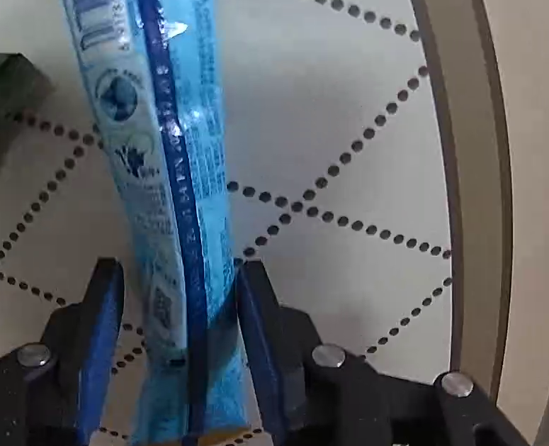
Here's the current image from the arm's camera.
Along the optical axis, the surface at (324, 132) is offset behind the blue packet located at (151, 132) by 4 centimetres.
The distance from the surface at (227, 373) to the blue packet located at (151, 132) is 7 centimetres.
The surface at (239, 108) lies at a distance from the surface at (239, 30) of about 2 centimetres.
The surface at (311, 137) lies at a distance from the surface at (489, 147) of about 6 centimetres.
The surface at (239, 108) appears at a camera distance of 13 centimetres.
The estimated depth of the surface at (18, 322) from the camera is 15 centimetres.
